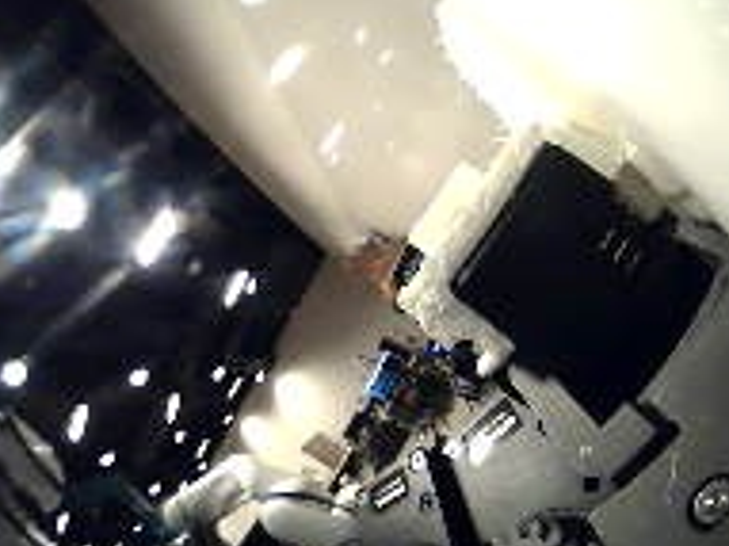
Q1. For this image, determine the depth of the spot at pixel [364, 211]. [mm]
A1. The camera is 2532 millimetres from the spot at pixel [364, 211].

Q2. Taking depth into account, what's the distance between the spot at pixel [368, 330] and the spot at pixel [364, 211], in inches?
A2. They're about 165.3 inches apart.

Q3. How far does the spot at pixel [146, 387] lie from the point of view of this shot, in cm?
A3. About 376.1 centimetres from the camera.

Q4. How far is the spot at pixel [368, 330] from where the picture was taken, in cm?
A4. It's 632.4 centimetres away.

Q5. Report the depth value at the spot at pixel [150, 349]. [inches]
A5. It's 143.0 inches away.

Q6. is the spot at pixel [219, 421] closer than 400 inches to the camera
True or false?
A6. True.

